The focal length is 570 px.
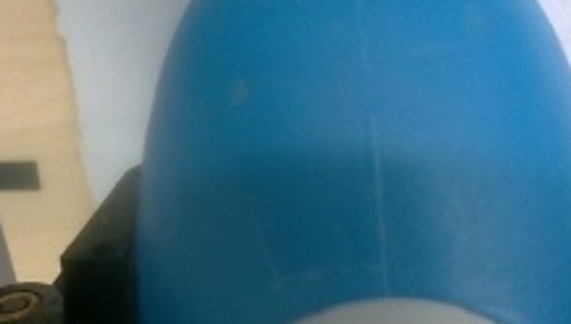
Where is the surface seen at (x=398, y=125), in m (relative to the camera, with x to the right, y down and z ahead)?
(0.013, -0.004, 0.068)

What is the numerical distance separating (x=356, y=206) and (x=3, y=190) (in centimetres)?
40.8

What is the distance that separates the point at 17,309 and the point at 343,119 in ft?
0.16

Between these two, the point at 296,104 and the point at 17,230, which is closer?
the point at 296,104

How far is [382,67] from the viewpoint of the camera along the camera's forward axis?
7.1cm

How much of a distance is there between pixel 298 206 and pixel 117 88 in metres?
0.33

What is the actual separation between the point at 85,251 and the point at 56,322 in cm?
1.2

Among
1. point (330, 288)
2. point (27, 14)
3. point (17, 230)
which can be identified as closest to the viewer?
point (330, 288)

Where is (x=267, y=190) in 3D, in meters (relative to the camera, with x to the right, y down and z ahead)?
(-0.002, 0.003, 0.067)

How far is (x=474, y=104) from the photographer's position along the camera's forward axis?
70 millimetres

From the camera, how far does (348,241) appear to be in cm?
6.4

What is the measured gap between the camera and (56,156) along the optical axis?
40.1 cm

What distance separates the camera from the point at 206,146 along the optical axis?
7.2 cm

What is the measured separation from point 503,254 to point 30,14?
0.38 m

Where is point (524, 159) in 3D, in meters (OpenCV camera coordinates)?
(0.029, 0.000, 0.070)

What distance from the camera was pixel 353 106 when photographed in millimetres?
69

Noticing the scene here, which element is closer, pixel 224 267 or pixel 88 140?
pixel 224 267

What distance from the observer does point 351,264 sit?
0.06 metres

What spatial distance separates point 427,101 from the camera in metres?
0.07

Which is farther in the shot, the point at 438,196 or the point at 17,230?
the point at 17,230

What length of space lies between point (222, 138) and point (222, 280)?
0.057 feet

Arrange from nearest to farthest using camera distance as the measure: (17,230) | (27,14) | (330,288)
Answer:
(330,288), (27,14), (17,230)

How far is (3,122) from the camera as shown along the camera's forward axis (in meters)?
0.40
